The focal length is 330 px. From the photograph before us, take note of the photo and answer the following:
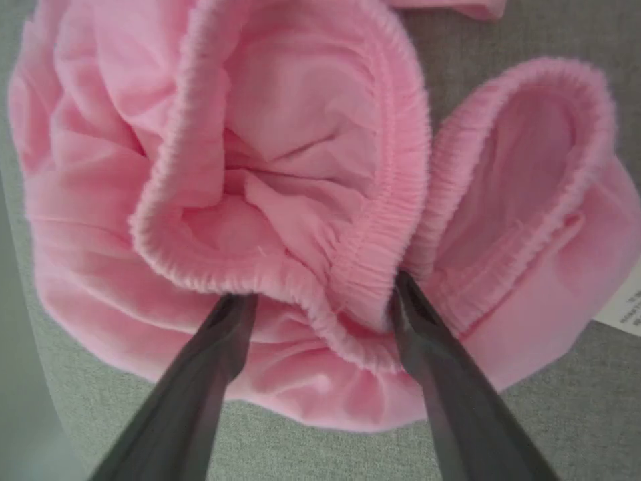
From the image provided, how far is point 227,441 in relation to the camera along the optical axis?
17.8cm

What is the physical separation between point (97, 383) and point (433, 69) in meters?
0.241

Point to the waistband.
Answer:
(378, 221)

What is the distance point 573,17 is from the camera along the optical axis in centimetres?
10.8

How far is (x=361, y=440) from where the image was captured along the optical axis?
0.154 meters

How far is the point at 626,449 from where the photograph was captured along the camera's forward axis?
0.123 metres

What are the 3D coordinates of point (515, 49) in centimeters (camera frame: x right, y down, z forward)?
(7.0, -6.9, 11.1)

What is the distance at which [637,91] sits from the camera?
0.343 ft

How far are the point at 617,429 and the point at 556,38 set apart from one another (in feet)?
0.503

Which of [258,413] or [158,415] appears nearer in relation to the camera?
[158,415]

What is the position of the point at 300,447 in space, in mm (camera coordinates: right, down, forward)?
(-10, 103, 165)

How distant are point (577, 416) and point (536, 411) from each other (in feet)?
0.052

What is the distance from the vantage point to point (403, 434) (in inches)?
5.75

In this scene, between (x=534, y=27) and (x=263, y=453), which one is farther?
(x=263, y=453)

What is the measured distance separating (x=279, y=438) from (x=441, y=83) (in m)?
0.178

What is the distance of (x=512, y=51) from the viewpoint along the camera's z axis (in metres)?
0.111

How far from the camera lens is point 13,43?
0.493ft

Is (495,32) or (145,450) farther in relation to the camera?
(495,32)
